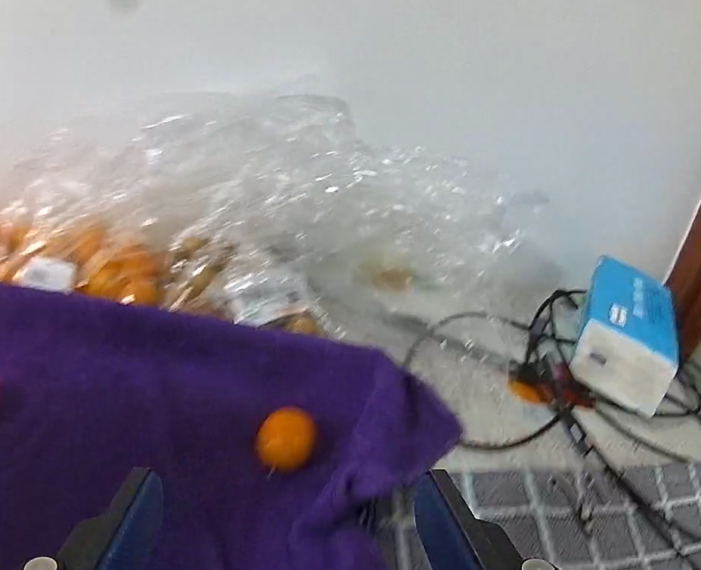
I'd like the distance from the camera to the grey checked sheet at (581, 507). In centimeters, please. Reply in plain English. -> About 24.5 centimeters.
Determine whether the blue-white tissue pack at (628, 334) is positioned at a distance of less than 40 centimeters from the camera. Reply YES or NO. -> YES
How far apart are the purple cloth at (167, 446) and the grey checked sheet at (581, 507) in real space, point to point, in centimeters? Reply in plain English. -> About 25.7 centimeters, straight-line.
